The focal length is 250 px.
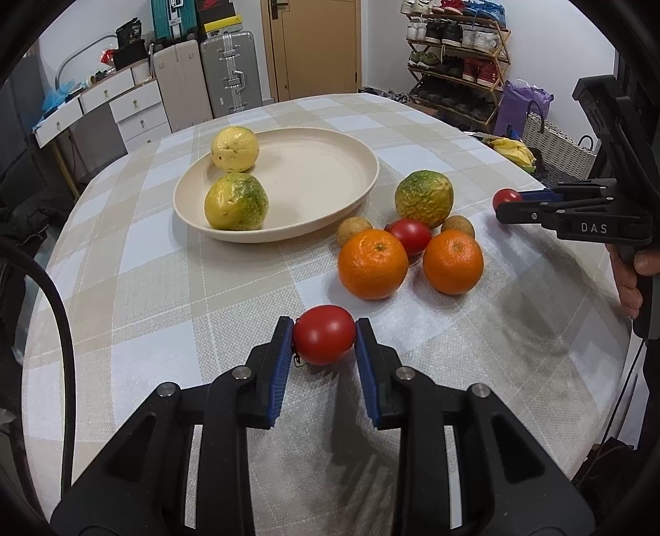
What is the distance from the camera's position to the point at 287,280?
0.19 metres

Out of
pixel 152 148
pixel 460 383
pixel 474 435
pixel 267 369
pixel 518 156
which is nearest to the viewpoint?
pixel 474 435

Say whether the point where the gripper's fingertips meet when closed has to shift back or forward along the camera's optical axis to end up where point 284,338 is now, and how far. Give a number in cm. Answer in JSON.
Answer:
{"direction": "back", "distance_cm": 3.3}

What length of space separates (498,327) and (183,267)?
26.6 centimetres

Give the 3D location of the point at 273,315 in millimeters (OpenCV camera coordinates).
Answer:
(-35, 40, 172)

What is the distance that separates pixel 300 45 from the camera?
178.9 centimetres

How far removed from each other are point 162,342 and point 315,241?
0.15 meters

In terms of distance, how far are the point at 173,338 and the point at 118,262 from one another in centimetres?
13.8

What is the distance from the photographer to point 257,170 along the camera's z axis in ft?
0.98

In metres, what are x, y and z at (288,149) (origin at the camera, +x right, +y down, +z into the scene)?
(-0.050, -0.151, 0.327)

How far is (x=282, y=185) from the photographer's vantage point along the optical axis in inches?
10.76

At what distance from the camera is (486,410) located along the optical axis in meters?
0.05

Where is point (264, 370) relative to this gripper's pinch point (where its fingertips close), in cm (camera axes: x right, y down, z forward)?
(-2.0, 0.3, -5.3)

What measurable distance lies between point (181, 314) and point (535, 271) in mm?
317

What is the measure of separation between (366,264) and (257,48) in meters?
2.53

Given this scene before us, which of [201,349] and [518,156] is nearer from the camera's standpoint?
[201,349]

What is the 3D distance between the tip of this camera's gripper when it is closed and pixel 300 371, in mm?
40

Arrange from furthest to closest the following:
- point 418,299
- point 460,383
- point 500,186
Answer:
1. point 500,186
2. point 418,299
3. point 460,383

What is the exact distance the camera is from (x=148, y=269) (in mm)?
202

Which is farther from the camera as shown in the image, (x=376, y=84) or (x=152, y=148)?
(x=376, y=84)

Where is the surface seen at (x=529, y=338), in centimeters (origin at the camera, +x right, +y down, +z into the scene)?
(16.0, 6.2, 14.0)

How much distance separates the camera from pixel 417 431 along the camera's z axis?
0.05 m

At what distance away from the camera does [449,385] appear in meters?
0.13

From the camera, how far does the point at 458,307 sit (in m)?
0.17

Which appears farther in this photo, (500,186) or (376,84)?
(376,84)

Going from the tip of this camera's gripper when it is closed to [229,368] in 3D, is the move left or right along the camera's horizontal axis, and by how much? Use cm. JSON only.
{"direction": "left", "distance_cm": 6.1}

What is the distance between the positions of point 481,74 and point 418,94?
0.61 metres
